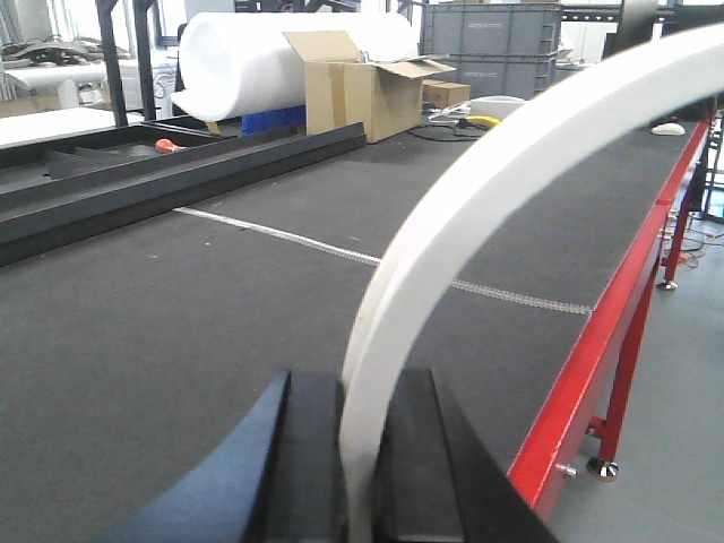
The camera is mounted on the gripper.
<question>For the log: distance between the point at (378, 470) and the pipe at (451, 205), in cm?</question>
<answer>They're about 4.3 cm apart.</answer>
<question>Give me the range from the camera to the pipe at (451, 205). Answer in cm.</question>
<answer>8.5 cm or so.</answer>
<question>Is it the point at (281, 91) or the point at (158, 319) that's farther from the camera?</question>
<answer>The point at (281, 91) is the farther one.</answer>
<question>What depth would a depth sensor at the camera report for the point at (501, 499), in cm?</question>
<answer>Somewhere near 7.8 cm.</answer>
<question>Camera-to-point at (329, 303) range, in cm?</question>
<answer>The camera is 83.4 cm from the point at (329, 303).</answer>
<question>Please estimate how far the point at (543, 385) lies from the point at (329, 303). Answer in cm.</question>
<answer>approx 32.2 cm</answer>
